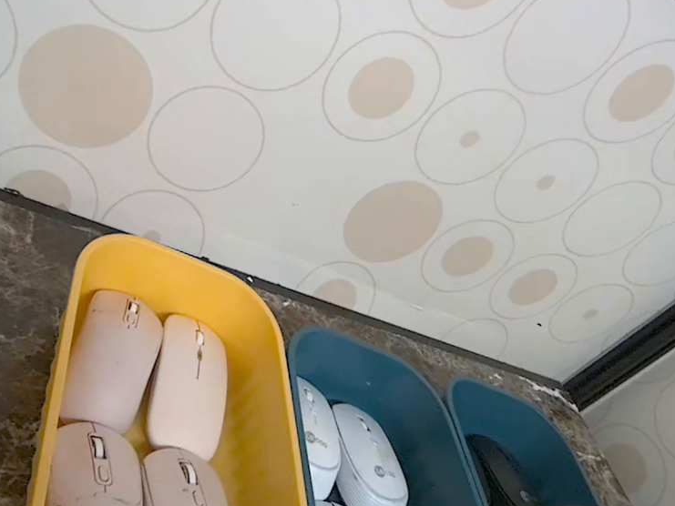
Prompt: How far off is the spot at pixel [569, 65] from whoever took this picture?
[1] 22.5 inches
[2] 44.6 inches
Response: [1] 22.5 inches

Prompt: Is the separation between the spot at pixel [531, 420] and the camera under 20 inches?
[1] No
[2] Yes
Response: [1] No

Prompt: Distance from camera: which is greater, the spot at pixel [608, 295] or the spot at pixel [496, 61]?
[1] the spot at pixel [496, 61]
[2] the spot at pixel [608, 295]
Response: [2] the spot at pixel [608, 295]

